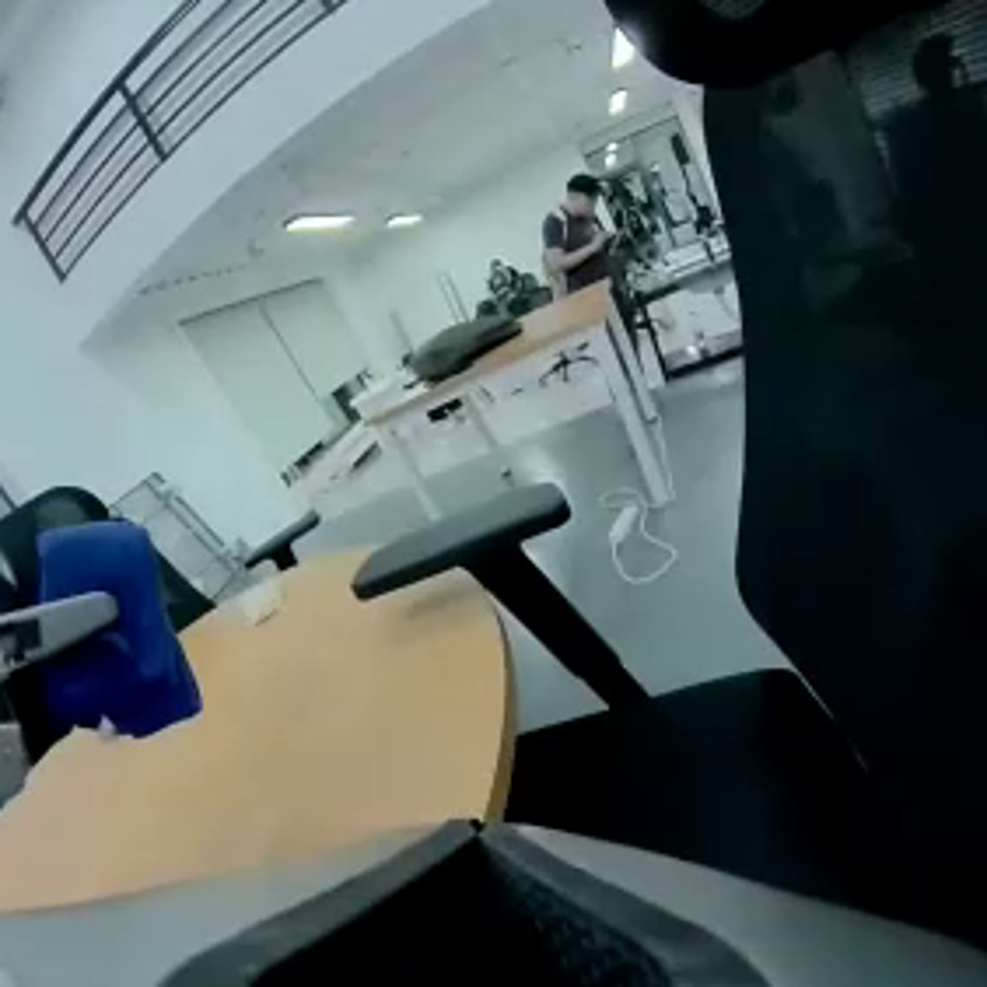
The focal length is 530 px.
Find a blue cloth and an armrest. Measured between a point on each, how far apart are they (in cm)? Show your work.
Blue cloth: pixel (127, 673), depth ≈ 31.5 cm
Armrest: pixel (488, 530), depth ≈ 52.3 cm
Gap in the image plane ≈ 26.9 cm
Depth gap = 52.3 - 31.5 = 20.8 cm
Distance = √(gap in the image plane² + depth gap²) = √(26.9² + 20.8²) = 34.0 cm
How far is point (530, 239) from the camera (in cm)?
629.5
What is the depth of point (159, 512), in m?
4.077
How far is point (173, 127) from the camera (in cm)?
268.4
